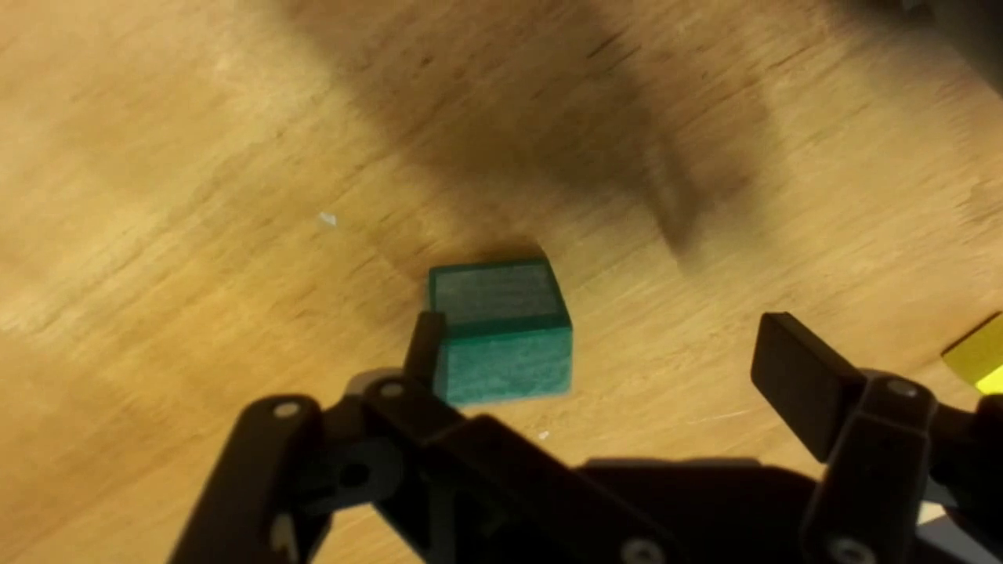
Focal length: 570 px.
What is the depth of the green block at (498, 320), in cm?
18.0
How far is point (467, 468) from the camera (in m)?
0.09
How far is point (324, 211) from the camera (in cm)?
17.0
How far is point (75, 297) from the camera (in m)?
0.18
